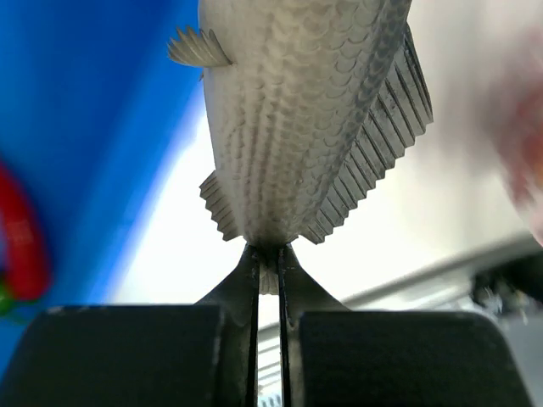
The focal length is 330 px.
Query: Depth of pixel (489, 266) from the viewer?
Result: about 531mm
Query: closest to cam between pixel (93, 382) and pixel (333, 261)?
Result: pixel (93, 382)
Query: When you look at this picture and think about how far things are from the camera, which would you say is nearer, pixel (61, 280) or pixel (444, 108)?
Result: pixel (61, 280)
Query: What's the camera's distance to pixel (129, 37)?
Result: about 271mm
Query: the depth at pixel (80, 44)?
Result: about 262mm
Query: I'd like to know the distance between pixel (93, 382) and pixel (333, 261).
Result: about 418mm
